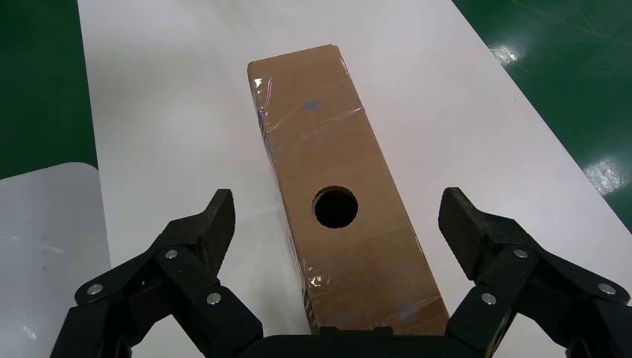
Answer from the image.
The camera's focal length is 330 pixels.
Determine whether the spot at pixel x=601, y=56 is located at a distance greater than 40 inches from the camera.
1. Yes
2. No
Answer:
2
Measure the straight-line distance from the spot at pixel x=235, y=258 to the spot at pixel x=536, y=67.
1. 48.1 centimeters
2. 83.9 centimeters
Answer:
1
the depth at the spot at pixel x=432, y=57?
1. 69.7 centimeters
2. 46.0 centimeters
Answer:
2
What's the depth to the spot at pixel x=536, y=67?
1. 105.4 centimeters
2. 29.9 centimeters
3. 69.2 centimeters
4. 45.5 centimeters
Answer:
4
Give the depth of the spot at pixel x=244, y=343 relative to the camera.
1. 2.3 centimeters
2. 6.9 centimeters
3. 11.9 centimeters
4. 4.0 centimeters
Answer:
2
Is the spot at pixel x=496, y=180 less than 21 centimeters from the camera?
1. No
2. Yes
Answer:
1
